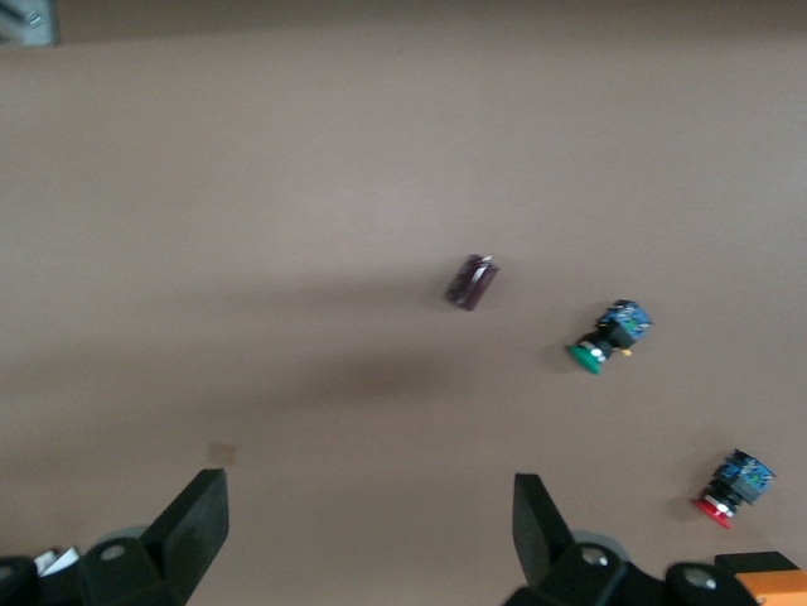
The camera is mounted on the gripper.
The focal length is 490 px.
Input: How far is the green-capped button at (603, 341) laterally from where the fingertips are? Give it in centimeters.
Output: Estimate: 21.1 cm right.
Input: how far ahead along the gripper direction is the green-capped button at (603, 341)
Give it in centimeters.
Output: 32.3 cm forward.
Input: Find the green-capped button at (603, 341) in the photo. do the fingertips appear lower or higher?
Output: The fingertips are lower in the photo.
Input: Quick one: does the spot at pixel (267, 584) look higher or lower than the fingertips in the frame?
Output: In the frame, the spot at pixel (267, 584) appears lower than the fingertips.
